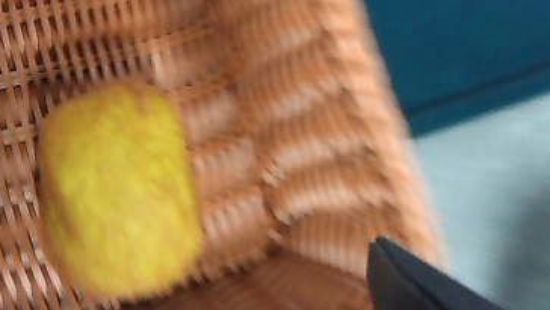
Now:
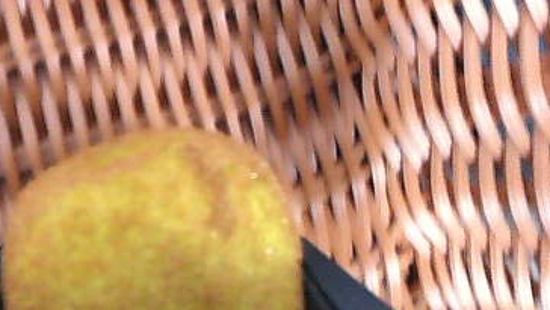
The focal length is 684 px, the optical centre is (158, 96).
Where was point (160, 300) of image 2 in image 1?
[127, 145]
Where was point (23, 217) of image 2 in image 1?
[64, 119]
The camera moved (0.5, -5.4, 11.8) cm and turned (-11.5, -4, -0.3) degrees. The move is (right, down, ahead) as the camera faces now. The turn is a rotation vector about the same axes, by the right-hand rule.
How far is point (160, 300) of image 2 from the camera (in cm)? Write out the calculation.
In image 1: (127, 145)
Lens distortion: small
Without the rotation = (127, 145) rotated by (11.5, 4, 0.3) degrees = (175, 7)
Parallax in y = 7 - 300 = -293 px
Pixels from centre = 7 - 96 = -89 px
Depth = (focal length × move down - pixels from centre × move ahead) / parallax = (684 × (-5.4) - (-89) × 11.8) / (-293) = (-3693.6 - (-1050.2)) / (-293) = -2643.4 / (-293) = 9.0 cm
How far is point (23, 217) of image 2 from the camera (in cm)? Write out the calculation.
In image 1: (64, 119)
Lens distortion: small
Without the rotation = (64, 119) rotated by (11.5, 4, 0.3) degrees = (112, -19)
Parallax in y = -19 - 217 = -236 px
Pixels from centre = -19 - 96 = -115 px
Depth = (focal length × move down - pixels from centre × move ahead) / parallax = (684 × (-5.4) - (-115) × 11.8) / (-236) = (-3693.6 - (-1357)) / (-236) = -2336.6 / (-236) = 9.9 cm
